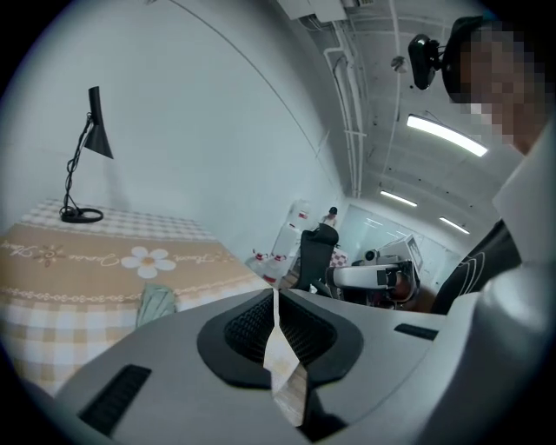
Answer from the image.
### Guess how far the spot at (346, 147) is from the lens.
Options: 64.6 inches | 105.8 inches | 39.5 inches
105.8 inches

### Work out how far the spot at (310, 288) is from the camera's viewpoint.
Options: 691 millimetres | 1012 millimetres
1012 millimetres

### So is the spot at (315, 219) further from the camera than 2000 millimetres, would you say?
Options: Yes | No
Yes

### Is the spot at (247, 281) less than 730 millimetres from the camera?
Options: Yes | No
Yes

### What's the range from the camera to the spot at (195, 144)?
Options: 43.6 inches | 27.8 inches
27.8 inches

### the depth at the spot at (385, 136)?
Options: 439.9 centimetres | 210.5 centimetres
210.5 centimetres

